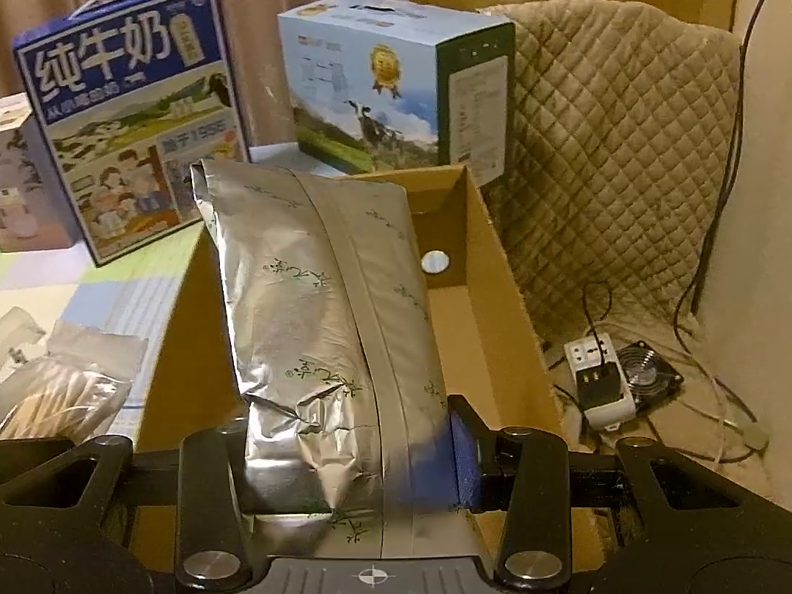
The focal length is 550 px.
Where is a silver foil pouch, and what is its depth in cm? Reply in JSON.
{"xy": [350, 452], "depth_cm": 10.2}
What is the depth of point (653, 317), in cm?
86.1
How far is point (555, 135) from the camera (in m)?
0.702
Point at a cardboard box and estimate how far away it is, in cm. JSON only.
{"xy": [395, 84], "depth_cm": 54.0}
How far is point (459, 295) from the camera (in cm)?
50.8
